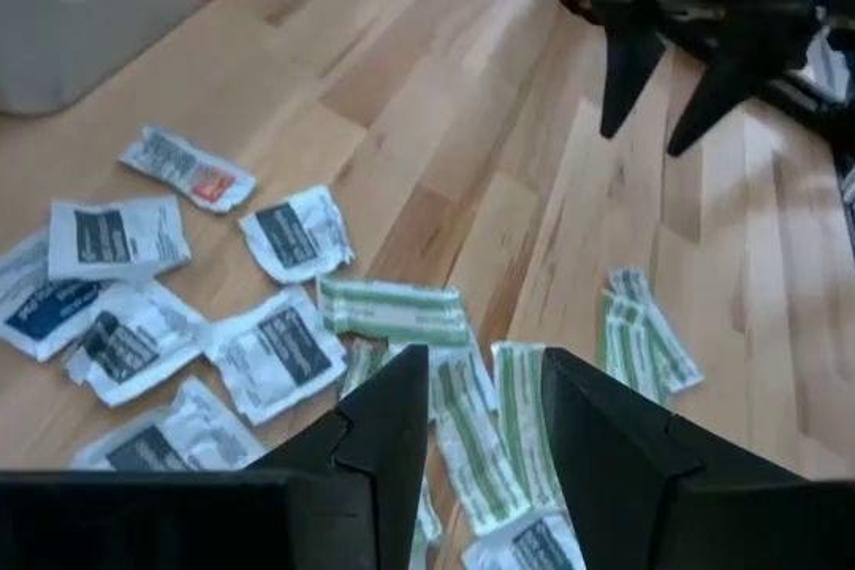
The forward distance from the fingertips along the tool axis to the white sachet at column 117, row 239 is 13.1 centimetres.
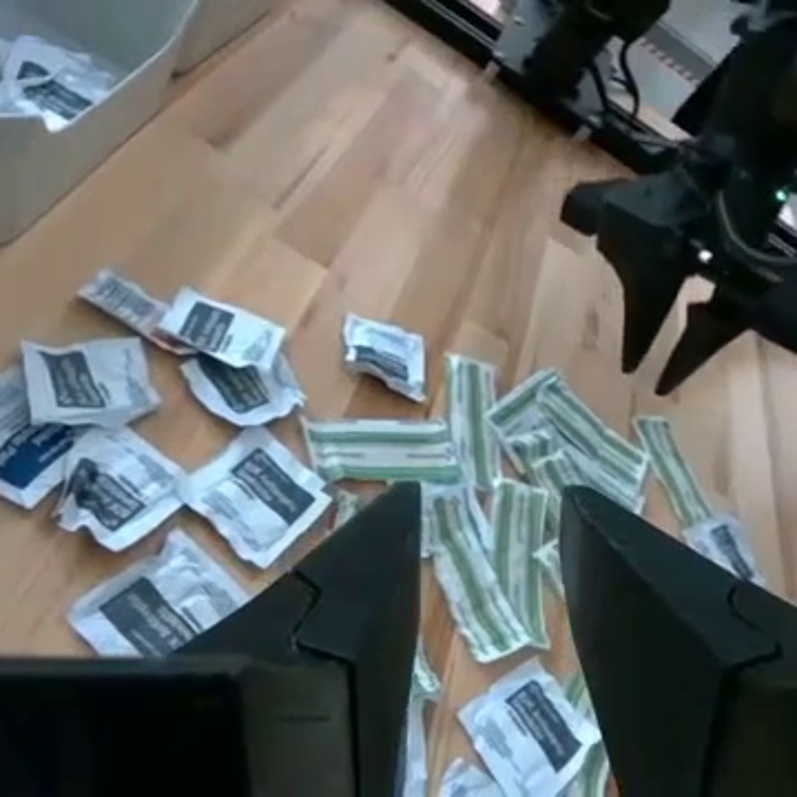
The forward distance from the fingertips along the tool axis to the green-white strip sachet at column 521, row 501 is 25.2 centimetres.
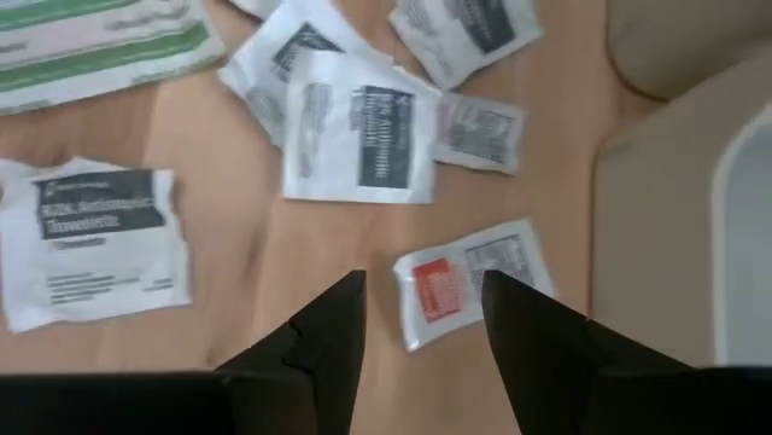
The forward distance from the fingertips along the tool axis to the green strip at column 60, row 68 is 3.6 centimetres.
